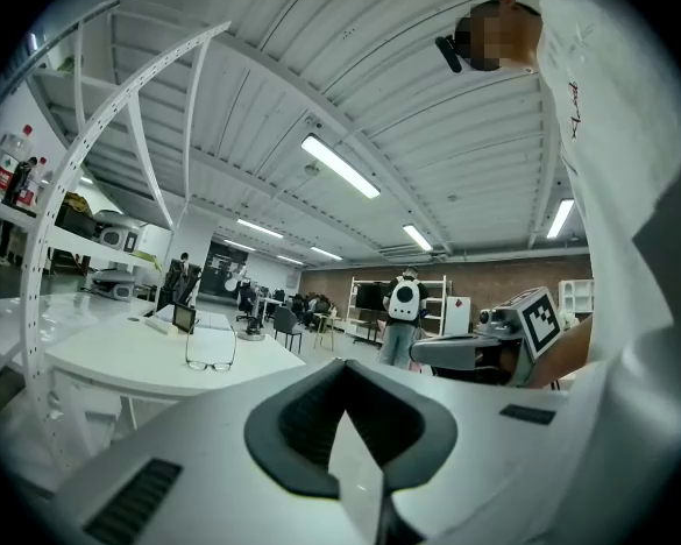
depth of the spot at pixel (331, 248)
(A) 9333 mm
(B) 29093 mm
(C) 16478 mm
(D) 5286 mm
D
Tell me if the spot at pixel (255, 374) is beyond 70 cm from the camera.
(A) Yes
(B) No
B
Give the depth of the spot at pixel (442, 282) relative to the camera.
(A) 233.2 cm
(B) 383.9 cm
B
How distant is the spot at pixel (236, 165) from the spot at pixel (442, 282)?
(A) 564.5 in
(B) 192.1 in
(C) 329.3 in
B
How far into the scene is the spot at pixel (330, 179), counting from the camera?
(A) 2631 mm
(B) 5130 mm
A
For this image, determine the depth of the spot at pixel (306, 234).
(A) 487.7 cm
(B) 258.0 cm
A
